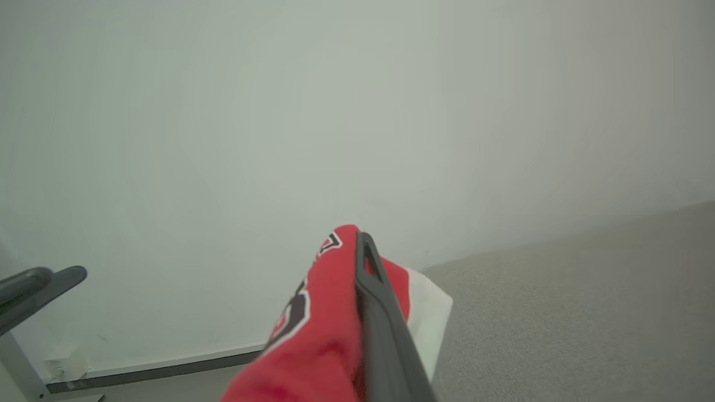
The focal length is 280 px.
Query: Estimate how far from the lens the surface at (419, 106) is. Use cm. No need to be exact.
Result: 66 cm.
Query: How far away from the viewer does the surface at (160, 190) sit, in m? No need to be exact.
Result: 0.70 m.
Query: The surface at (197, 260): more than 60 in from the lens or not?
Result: No.
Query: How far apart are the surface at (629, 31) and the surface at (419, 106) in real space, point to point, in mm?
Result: 555 mm.
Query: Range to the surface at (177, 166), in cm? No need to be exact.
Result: 68 cm.
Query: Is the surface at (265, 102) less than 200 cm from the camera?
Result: Yes.
